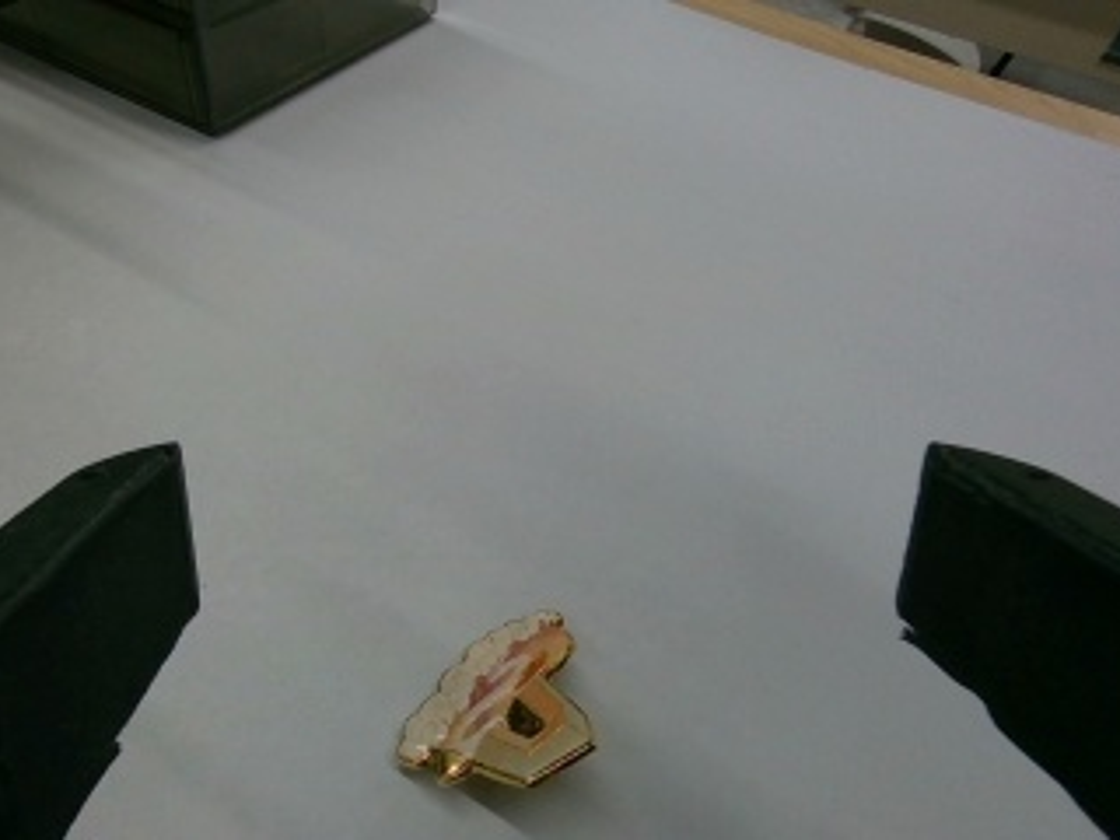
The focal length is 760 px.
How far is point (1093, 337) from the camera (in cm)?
22.4
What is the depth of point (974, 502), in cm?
8.1
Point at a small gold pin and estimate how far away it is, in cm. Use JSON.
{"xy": [498, 726], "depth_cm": 12.7}
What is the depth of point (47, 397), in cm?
17.6
